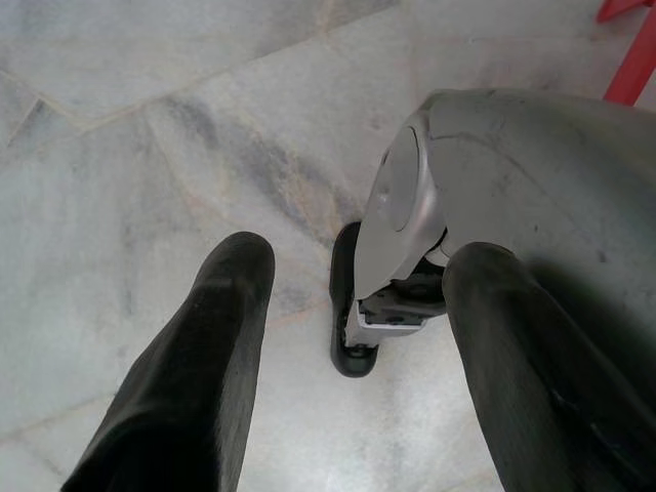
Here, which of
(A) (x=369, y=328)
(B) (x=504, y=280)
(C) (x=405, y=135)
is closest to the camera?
(B) (x=504, y=280)

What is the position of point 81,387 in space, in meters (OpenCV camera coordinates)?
(-0.332, 0.190, 0.558)

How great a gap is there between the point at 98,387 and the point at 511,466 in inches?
24.16

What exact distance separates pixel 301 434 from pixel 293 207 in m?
0.31

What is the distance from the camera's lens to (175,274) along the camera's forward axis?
0.55 meters

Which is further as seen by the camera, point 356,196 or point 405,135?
point 356,196

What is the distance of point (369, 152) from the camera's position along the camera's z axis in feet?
1.79

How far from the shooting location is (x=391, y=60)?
0.54 metres

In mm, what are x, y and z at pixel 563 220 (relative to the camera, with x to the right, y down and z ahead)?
(54, -6, 95)

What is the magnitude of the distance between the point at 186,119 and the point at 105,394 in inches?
15.03

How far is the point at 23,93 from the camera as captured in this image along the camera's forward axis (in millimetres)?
532

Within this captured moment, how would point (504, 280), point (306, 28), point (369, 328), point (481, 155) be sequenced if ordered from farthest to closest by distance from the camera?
1. point (306, 28)
2. point (369, 328)
3. point (481, 155)
4. point (504, 280)

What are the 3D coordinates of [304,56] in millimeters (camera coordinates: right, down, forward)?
(-31, -245, 538)

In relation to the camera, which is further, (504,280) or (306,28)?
(306,28)

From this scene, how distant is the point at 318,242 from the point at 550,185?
45.8 cm

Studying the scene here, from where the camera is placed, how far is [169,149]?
54.4 cm

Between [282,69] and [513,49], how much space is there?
30.2cm

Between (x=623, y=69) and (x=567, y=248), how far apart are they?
475 millimetres

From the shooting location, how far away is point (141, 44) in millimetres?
533

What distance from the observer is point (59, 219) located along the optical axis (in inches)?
21.47

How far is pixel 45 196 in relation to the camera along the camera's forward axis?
0.54m

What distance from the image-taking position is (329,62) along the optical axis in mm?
538

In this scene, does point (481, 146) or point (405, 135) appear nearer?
point (481, 146)
